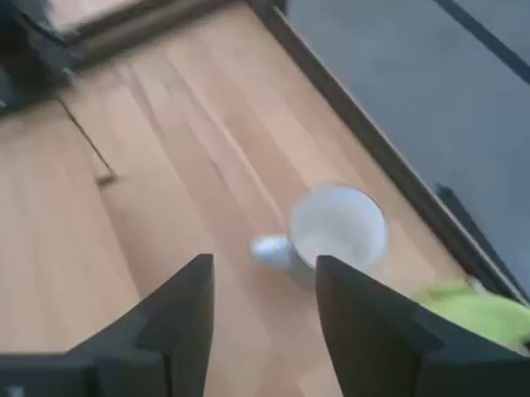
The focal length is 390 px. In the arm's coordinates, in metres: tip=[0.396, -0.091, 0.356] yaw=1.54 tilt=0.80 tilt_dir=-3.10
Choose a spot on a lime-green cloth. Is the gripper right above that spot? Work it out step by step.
Lime-green cloth: pixel (484, 314)
Going straight down, the gripper lands at: (269, 364)
Error right in the image ≈ 0.230 m
Error up in the image ≈ 0.047 m
Image right, in the arm's axes = (cos(yaw), sin(yaw)) = (cos(1.54), sin(1.54)) = (0.031, 1.000)
Image up, in the arm's axes = (-sin(yaw), cos(yaw)) = (-1.000, 0.031)
Move = error right × image right + error up × image up = 0.230 × (0.031, 1.000) + 0.047 × (-1.000, 0.031) = (-0.040, 0.231) m
Goal = tip + move = (0.396, -0.091) + (-0.040, 0.231) = (0.356, 0.140) m
Length of the move = √((-0.040)² + 0.231²) = 0.234 m
Lined up (within 0.02 m)? 0.234 ≥ 0.02, so no
